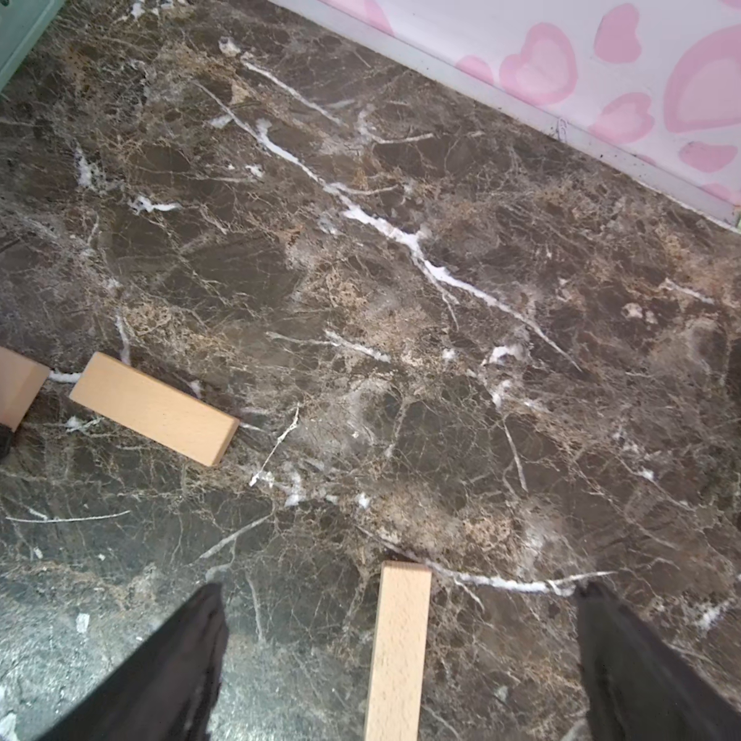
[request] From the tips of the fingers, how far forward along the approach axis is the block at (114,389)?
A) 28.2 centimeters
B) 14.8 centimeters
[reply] B)
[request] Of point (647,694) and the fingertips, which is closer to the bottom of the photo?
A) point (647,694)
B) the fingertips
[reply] A)
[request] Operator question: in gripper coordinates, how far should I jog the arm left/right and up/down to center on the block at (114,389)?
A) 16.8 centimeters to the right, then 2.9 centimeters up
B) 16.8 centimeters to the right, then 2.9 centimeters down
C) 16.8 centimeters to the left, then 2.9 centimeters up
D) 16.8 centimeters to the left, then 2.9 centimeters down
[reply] D)
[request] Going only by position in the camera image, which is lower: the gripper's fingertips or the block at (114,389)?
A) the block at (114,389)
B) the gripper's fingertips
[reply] B)
